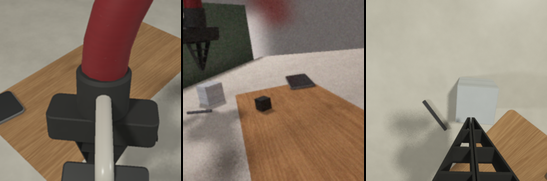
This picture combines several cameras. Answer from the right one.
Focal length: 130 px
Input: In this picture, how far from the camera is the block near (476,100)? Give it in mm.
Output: Somewhere near 178 mm.
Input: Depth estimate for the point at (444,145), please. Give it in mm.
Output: 273 mm from the camera.
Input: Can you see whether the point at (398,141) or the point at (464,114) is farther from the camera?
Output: I'd go with the point at (398,141).
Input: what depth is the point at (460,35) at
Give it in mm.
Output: It's roughly 206 mm from the lens.
